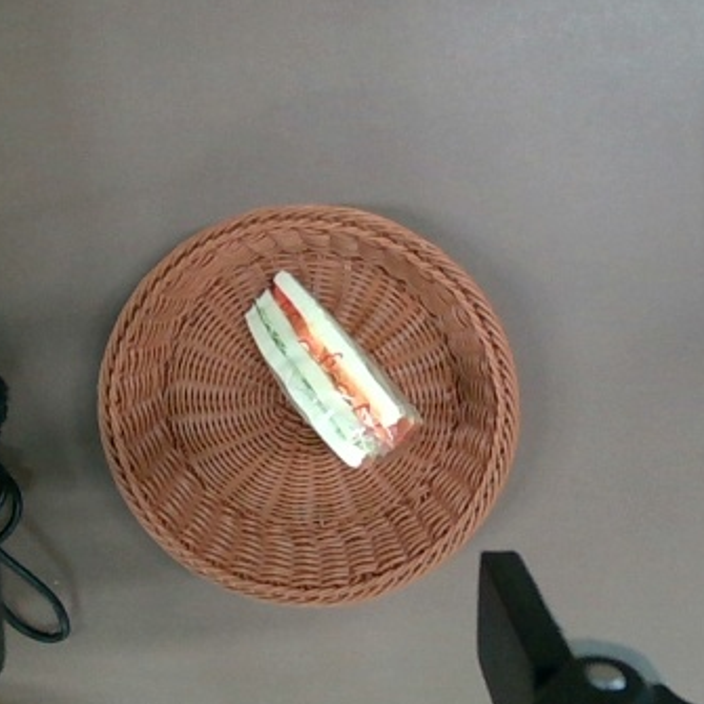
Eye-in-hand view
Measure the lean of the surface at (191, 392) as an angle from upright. About 81 degrees.
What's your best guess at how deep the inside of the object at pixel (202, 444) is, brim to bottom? About 5.0cm.
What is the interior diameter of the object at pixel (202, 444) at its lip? About 27.4cm.
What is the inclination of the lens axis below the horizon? About 75 degrees.
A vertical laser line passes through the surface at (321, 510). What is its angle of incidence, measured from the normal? About 13 degrees.
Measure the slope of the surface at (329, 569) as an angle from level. About 51 degrees.
